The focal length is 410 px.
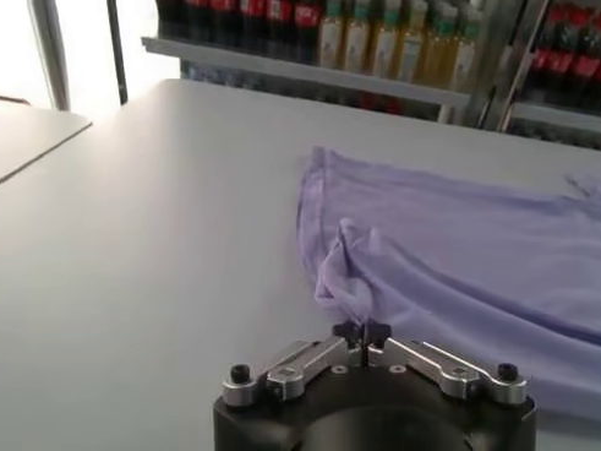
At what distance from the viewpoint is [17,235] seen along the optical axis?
0.300m

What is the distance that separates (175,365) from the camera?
0.748 feet

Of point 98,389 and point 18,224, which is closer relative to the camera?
point 98,389

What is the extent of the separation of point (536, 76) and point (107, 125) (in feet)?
3.522

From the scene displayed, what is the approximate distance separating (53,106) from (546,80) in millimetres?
1988

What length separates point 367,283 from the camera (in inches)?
10.94

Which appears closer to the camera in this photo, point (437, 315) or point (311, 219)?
point (437, 315)

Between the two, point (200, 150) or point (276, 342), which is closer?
point (276, 342)

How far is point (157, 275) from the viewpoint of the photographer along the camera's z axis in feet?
0.928

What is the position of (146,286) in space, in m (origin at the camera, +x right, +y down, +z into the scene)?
(-0.100, 0.040, 0.273)

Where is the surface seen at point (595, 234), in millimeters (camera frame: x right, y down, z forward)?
(302, 9, 385)

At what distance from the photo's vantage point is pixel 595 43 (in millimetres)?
989

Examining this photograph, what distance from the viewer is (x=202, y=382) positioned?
220mm

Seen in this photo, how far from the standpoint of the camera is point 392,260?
298mm

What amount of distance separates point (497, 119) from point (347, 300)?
92.3cm

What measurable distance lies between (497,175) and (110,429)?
0.470m

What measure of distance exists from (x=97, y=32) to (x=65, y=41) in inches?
5.85

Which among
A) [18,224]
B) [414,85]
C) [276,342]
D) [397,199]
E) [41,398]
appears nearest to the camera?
[41,398]

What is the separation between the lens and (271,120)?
53.4 cm

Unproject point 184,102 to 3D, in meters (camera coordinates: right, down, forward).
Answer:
(-0.151, -0.161, 0.547)

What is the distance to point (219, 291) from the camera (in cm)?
27.7

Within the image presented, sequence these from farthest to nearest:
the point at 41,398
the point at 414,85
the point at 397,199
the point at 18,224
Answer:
the point at 414,85 > the point at 397,199 > the point at 18,224 > the point at 41,398

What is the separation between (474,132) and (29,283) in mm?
576
